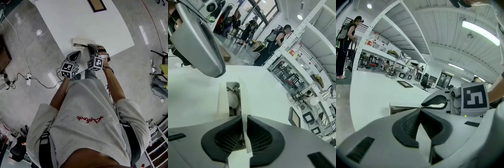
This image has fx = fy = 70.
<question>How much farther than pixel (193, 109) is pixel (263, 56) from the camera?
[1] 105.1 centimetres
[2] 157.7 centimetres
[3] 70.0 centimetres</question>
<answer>2</answer>
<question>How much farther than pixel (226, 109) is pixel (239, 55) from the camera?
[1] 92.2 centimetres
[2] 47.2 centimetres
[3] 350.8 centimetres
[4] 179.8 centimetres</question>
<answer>4</answer>
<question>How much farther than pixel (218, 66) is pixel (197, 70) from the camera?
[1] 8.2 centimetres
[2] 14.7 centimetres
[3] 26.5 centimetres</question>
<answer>1</answer>
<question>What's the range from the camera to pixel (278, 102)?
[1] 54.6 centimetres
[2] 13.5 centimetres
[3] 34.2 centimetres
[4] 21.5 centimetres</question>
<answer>3</answer>
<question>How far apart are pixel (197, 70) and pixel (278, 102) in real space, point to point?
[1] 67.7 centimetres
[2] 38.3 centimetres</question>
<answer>2</answer>
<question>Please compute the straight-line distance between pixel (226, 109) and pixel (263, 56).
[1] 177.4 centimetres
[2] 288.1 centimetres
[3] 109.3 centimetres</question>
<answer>1</answer>
